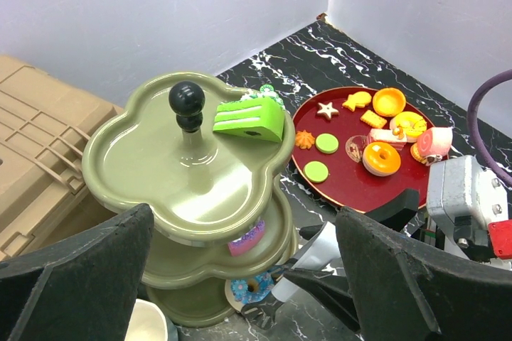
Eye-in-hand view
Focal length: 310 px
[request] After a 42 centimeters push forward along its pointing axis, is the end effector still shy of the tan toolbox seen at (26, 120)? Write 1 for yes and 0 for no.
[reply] 0
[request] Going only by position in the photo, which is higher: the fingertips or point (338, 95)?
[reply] point (338, 95)
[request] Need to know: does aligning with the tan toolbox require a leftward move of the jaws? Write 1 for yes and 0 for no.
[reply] 1
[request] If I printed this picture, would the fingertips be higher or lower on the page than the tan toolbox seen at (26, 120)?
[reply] lower
